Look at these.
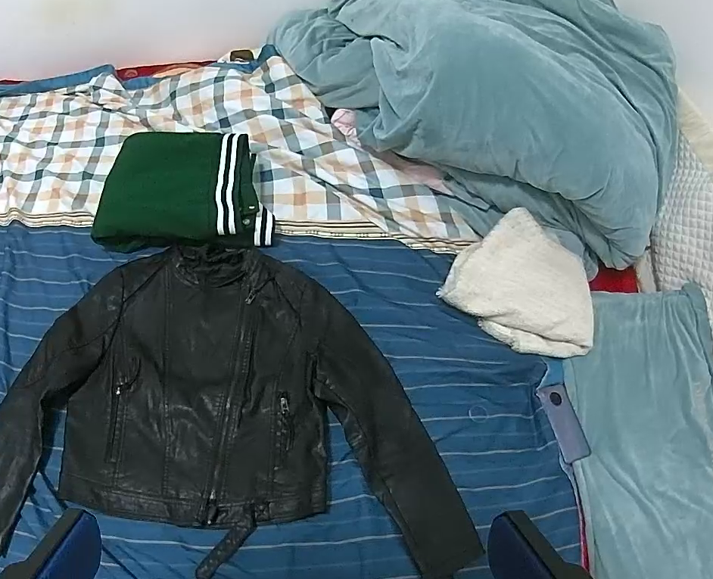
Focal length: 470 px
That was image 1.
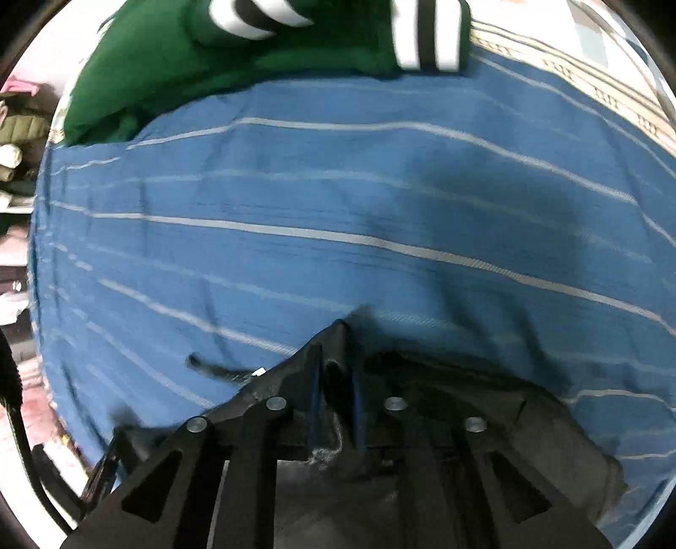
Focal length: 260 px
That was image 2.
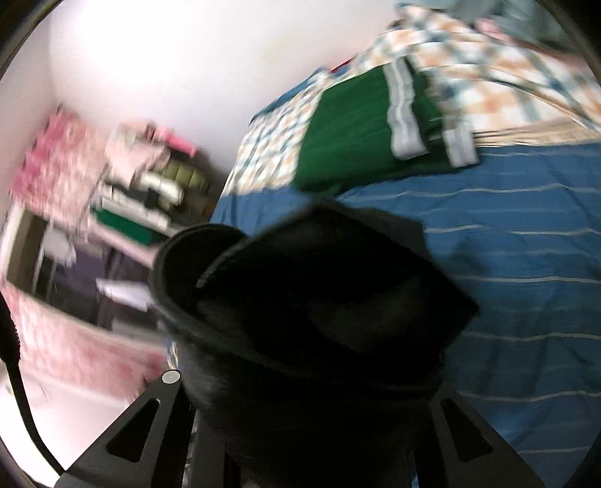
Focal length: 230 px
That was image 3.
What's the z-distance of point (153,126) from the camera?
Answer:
It's 1.356 metres away.
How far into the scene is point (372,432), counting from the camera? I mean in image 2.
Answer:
The depth is 0.063 metres.
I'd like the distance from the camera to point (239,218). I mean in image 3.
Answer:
Close to 0.768 metres.
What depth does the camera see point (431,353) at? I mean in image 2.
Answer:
Somewhere near 0.149 metres.
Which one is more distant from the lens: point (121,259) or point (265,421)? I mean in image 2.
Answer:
Point (121,259) is more distant.
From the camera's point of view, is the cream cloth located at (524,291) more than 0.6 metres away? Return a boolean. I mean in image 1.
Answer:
true
